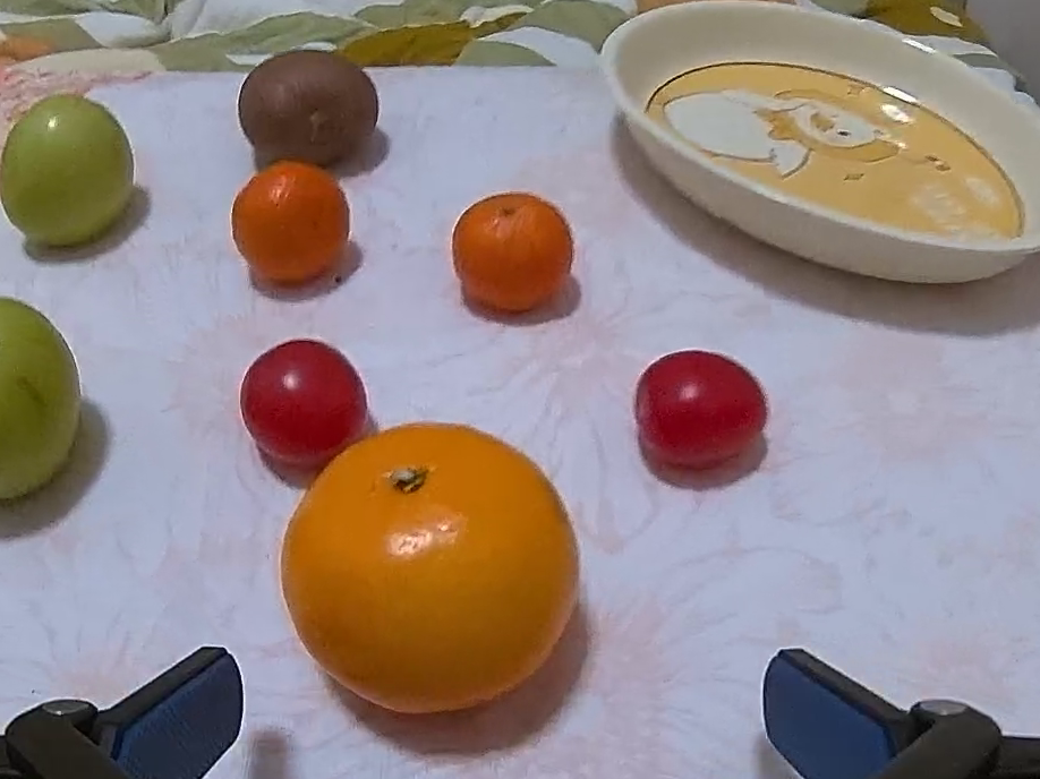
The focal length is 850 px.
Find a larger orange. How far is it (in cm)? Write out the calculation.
Location: (429, 565)
Opposite edges: (327, 673), (536, 465)
Size in the image = √((536 − 327)² + (673 − 465)²) = 295 px
Actual size ≈ 5.6 cm
Distance from the camera = focal length × actual size / size in the image = 850 × 5.6 / 295 = 16.1 cm
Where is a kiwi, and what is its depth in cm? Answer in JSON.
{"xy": [310, 106], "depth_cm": 28.1}
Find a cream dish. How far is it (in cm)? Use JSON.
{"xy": [883, 250], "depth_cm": 23.4}
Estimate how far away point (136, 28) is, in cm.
82.7
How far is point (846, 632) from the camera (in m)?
0.184
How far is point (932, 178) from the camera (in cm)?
30.4
